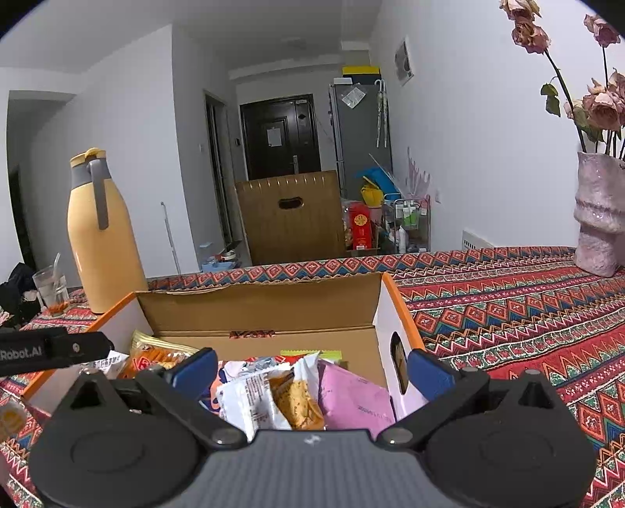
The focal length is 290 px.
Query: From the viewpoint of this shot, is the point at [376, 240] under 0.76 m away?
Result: Nope.
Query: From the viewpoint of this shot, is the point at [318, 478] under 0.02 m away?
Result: Nope.
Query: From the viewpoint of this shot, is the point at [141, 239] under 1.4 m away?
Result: Nope.
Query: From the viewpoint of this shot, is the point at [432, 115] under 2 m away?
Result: Yep.
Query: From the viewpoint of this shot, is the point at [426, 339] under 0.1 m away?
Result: Nope.
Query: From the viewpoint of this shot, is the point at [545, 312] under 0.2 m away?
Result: Nope.
